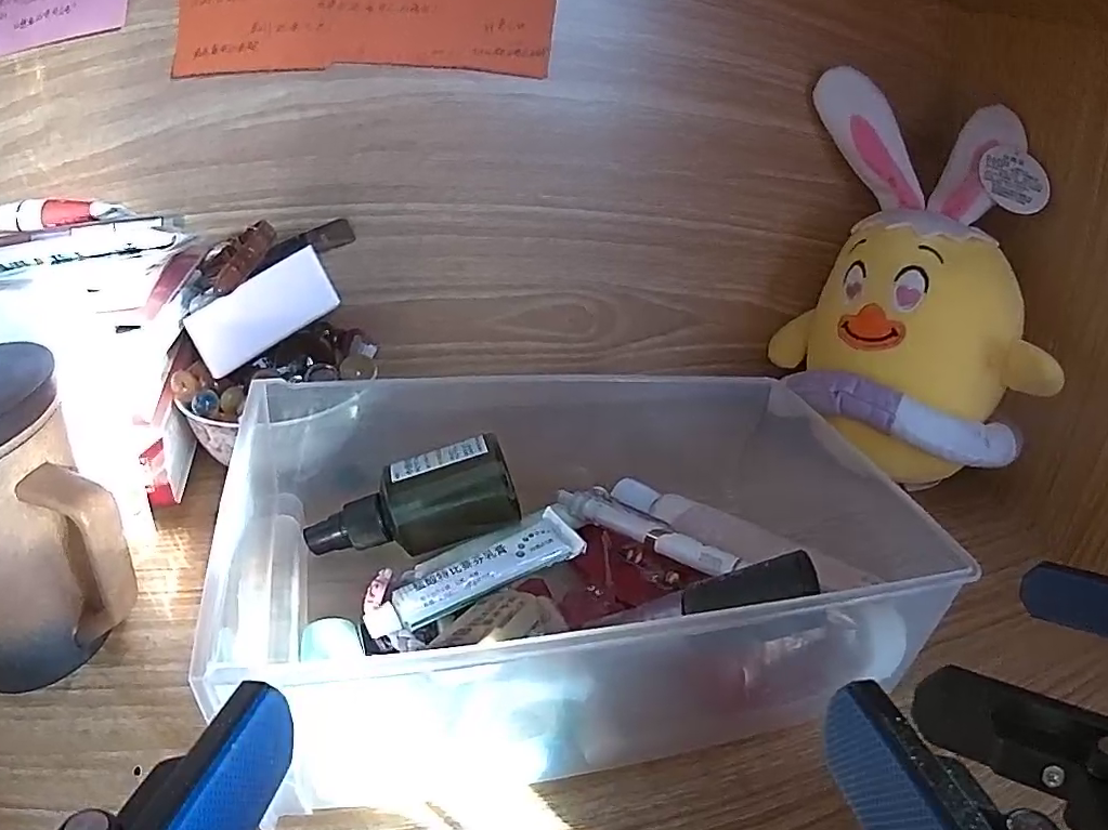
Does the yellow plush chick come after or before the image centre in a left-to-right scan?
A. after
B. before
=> A.
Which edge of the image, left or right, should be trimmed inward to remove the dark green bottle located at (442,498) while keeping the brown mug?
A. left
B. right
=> B.
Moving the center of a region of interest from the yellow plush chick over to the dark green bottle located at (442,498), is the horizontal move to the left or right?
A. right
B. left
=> B.
